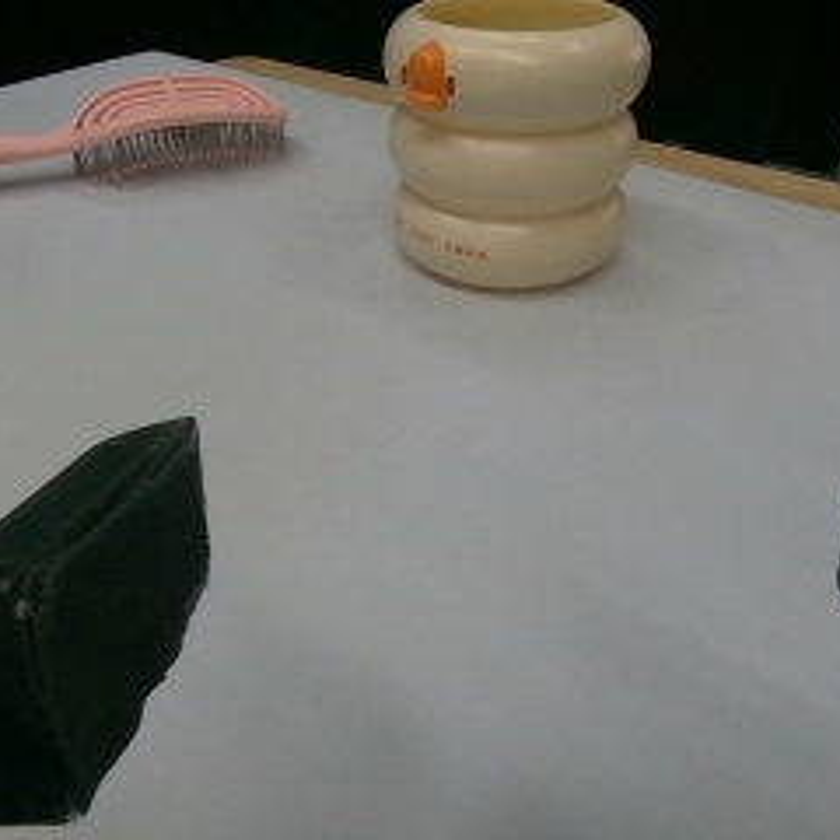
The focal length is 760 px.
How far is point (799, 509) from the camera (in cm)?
21.9
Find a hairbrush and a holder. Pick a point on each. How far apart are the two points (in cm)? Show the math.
Hairbrush: pixel (57, 134), depth ≈ 40.0 cm
Holder: pixel (516, 141), depth ≈ 27.5 cm
Difference in the image plane ≈ 23.7 cm
Depth difference = 40.0 - 27.5 = 12.5 cm
Total distance = √(difference in the image plane² + depth difference²) = √(23.7² + 12.5²) = 26.8 cm
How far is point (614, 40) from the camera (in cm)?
26.7
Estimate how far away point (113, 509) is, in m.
0.07
